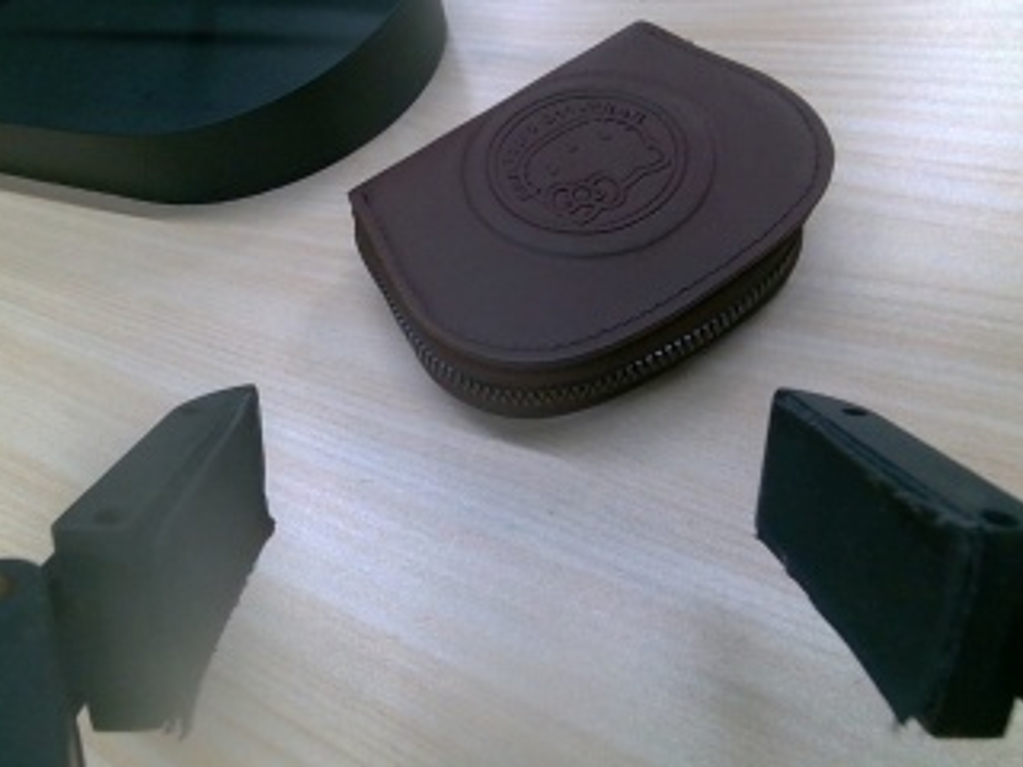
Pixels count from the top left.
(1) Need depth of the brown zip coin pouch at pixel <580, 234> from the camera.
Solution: 15.8 cm
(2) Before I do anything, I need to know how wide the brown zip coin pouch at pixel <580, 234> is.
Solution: 10.8 cm
